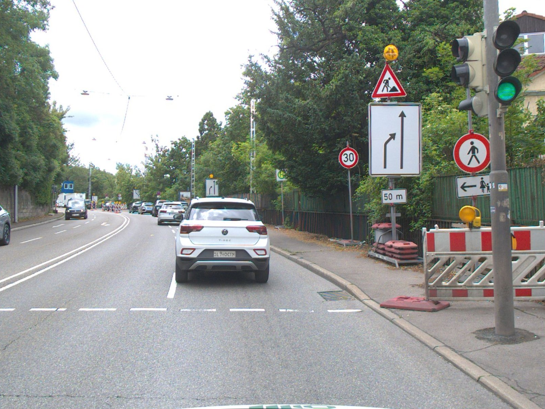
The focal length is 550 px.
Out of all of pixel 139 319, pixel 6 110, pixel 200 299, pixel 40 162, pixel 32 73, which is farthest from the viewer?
pixel 40 162

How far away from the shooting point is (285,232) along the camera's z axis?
24.5 metres

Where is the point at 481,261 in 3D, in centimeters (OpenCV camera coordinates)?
(372, 97, 987)

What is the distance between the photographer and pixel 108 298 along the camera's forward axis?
8439 mm

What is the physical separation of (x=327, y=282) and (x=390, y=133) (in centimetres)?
404

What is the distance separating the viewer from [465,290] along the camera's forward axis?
7.53 metres

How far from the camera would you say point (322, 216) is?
2223 centimetres

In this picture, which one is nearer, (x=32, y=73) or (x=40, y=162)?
(x=32, y=73)

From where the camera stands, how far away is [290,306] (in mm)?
8130

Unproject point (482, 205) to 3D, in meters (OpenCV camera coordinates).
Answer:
(3.97, 0.02, 10.47)

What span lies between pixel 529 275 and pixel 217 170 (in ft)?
150

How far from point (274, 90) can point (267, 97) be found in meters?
0.47

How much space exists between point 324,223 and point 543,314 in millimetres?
15160

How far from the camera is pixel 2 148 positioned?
3026 cm

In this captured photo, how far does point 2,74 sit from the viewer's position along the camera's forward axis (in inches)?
1201

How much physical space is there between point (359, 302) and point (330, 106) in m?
10.4

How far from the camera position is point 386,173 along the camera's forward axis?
12.7 metres

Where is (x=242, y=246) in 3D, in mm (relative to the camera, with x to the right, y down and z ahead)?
(-511, 691, 9478)

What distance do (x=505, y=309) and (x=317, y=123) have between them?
11908 mm

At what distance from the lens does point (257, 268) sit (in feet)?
31.1

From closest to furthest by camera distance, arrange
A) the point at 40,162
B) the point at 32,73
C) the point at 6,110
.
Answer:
the point at 6,110, the point at 32,73, the point at 40,162

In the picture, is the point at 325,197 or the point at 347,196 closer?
the point at 347,196

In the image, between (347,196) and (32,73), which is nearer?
(347,196)
